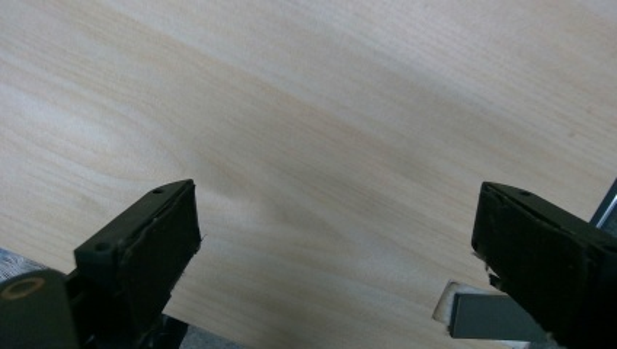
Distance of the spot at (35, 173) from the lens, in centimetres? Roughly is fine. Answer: 13 cm.
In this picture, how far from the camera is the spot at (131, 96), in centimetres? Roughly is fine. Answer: 13 cm.
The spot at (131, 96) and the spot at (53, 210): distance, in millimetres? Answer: 60 mm.
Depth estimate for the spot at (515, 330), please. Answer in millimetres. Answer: 145 mm.
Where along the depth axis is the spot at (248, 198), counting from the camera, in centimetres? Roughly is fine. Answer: 14 cm.
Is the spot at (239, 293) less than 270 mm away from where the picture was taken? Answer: Yes.
